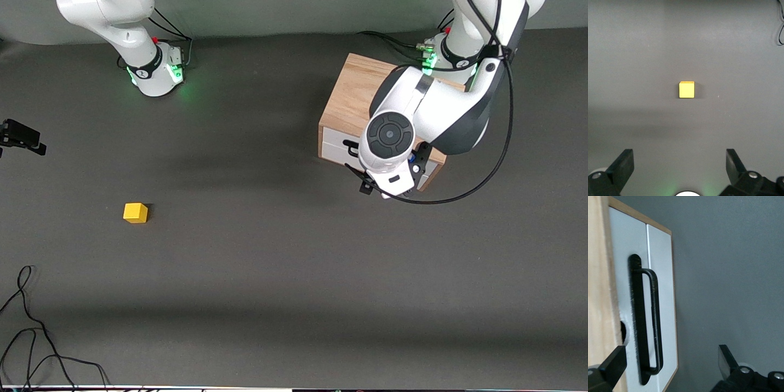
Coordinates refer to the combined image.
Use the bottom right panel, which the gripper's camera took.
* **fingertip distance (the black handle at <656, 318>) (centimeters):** 7.9
